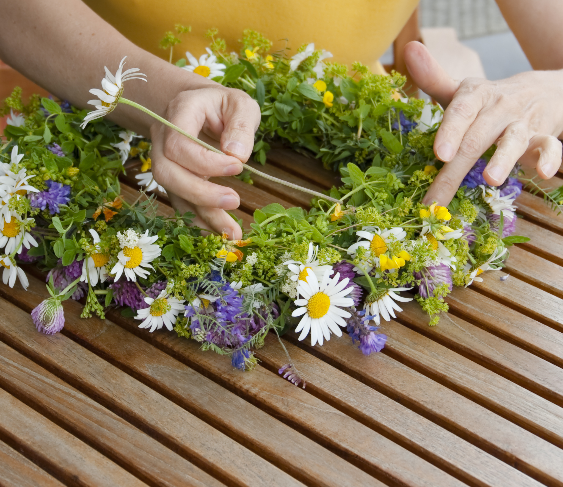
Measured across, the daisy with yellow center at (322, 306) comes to 4.7cm.
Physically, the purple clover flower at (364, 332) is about 3.3cm in length.
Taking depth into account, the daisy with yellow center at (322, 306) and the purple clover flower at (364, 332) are 3.1cm apart.
